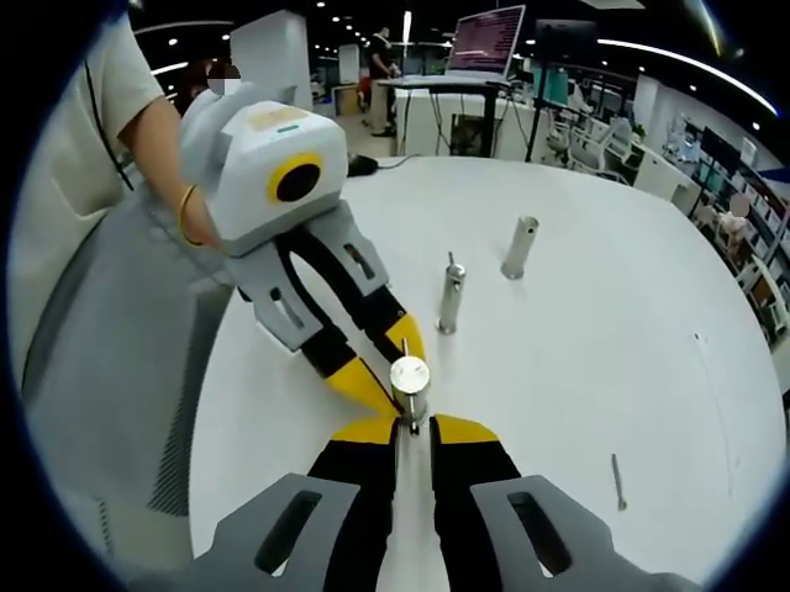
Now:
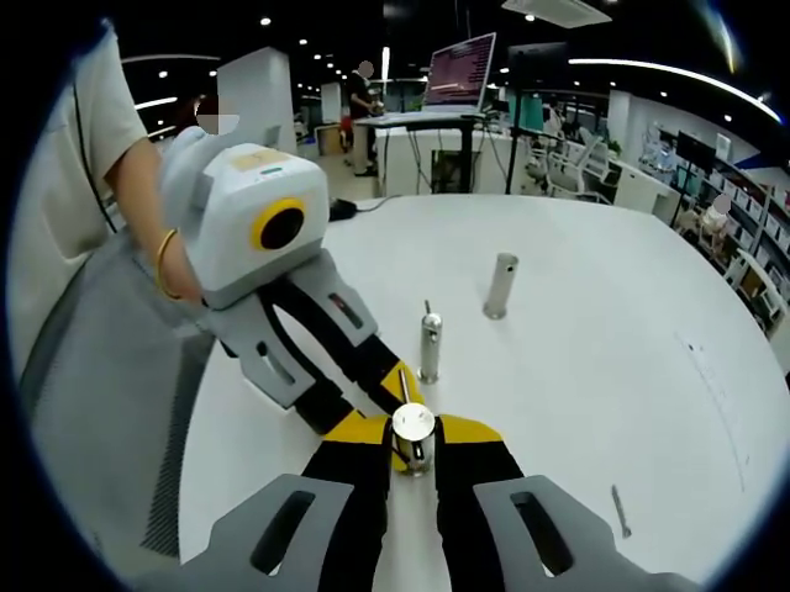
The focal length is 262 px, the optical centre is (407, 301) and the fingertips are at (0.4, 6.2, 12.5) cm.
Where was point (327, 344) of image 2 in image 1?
[339, 292]
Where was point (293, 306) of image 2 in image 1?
[309, 254]
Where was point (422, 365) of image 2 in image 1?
[442, 315]
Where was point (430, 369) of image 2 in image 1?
[449, 319]
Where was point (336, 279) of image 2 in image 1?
[352, 230]
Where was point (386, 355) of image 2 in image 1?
[394, 307]
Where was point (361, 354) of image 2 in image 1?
[369, 304]
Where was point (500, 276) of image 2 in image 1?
[521, 237]
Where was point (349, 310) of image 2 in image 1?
[363, 261]
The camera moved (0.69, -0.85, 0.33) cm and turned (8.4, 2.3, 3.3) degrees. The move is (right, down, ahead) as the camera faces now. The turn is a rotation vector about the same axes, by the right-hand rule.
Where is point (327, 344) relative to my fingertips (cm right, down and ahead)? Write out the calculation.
Same point in image 1: (339, 292)
Lens distortion: too large to triangulate
Depth by eye ≈ 14.6 cm
Right of the camera ≈ -4.6 cm
Down from the camera ≈ 2.5 cm
Offset = (right, down, depth) - fingertips = (-4.6, 2.5, 14.6) - (0.4, 6.2, 12.5) = (-5.0, -3.7, 2.1) cm
Is that point where the fingertips would close? no
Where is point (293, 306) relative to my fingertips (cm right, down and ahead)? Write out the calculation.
Same point in image 1: (309, 254)
Lens distortion: too large to triangulate
Depth by eye ≈ 14.4 cm
Right of the camera ≈ -6.7 cm
Down from the camera ≈ 0.3 cm
Offset = (right, down, depth) - fingertips = (-6.7, 0.3, 14.4) - (0.4, 6.2, 12.5) = (-7.1, -5.9, 1.9) cm
Is that point where the fingertips would close? no
